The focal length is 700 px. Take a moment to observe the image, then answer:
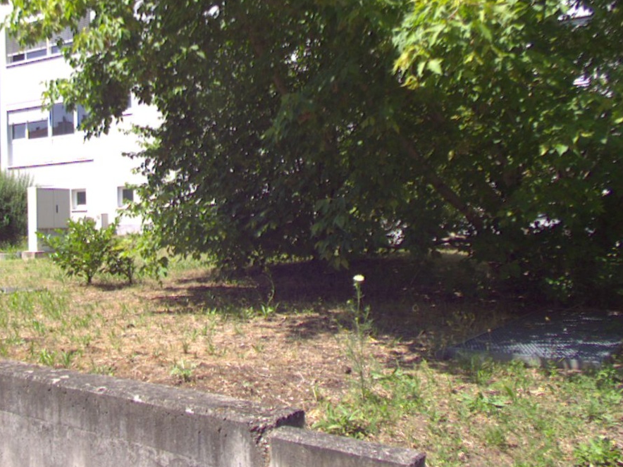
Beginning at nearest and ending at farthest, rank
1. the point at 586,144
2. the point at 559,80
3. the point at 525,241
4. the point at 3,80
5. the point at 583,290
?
the point at 586,144 < the point at 559,80 < the point at 583,290 < the point at 525,241 < the point at 3,80

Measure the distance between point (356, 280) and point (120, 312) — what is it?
316cm

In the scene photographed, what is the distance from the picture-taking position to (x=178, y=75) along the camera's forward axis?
586 centimetres

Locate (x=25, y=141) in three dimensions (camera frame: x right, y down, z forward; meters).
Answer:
(-10.50, -3.29, 24.45)

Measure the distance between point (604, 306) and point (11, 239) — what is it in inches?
671

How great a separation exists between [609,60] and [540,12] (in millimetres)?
994

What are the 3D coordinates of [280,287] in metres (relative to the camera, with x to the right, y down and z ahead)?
(-0.33, 0.53, 7.25)

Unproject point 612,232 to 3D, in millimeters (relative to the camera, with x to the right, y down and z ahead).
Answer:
(2418, -17, 6505)

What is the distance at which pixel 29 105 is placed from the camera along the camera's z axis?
24.1 meters

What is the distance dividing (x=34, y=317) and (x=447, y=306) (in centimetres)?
321

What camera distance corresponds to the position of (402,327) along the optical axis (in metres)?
4.64

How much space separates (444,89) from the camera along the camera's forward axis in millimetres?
4549

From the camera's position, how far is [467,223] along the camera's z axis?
554 cm

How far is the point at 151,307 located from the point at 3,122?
21.8 m

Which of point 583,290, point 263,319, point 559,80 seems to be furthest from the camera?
point 583,290

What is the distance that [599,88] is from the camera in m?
4.23

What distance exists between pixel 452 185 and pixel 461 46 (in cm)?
194

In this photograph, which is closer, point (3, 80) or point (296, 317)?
point (296, 317)

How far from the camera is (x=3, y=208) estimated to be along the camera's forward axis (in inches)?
740

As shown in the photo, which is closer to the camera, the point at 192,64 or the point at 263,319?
the point at 263,319

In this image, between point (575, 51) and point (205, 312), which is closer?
point (575, 51)

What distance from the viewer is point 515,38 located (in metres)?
3.71

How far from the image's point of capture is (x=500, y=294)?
6.32m
